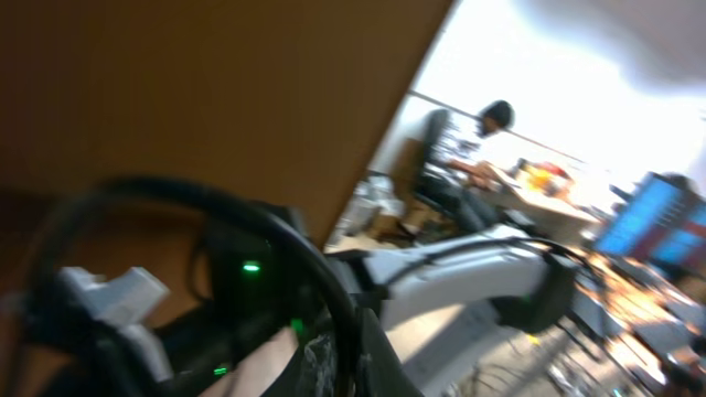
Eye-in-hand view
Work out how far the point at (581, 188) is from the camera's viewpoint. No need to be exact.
3.3 m
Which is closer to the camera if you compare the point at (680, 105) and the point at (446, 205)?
The point at (446, 205)
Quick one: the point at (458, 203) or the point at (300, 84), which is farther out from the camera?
The point at (458, 203)
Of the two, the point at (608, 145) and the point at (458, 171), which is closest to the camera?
The point at (458, 171)
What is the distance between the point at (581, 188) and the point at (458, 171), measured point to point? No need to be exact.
1.4 m
